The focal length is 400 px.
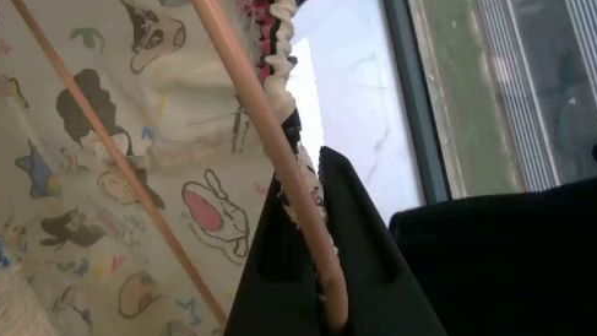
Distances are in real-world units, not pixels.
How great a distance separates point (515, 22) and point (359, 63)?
528 mm

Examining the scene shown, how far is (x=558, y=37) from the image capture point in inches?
45.35

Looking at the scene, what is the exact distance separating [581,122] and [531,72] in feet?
0.642

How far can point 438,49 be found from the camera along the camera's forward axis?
1420 mm

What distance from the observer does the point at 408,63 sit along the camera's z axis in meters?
1.500

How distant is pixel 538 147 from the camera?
3.978ft

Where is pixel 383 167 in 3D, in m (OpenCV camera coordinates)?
(0.317, -0.003, 1.528)

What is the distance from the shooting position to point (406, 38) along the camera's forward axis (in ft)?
4.914

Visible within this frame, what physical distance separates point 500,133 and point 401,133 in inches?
13.73

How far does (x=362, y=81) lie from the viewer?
5.023 feet

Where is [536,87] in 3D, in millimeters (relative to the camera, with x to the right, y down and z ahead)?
(699, -237, 1207)

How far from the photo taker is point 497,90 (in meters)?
1.290

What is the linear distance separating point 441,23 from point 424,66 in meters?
0.151

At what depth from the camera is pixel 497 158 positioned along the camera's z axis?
131.1 centimetres

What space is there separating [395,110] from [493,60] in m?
0.377

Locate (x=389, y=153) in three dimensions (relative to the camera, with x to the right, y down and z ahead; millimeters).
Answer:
(340, -54, 1528)

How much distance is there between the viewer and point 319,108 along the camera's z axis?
1.376 meters

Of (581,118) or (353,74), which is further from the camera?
(353,74)

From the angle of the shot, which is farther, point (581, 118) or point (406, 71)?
point (406, 71)

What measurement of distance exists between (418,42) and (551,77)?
0.456 metres
